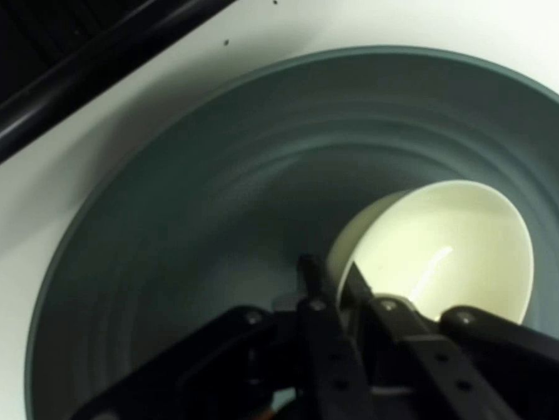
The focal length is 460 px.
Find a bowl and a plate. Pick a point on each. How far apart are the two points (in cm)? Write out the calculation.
Bowl: at (457, 244), depth ≈ 16.9 cm
Plate: at (188, 207), depth ≈ 17.3 cm
Difference in the image plane ≈ 10.0 cm
Depth difference = 17.3 - 16.9 = 0.4 cm
Distance = sqrt(difference in the image plane^2 + depth difference^2) = sqrt(10.0^2 + 0.4^2) = 10.0 cm
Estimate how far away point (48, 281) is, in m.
0.152
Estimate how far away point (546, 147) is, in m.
0.167
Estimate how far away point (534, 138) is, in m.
0.165
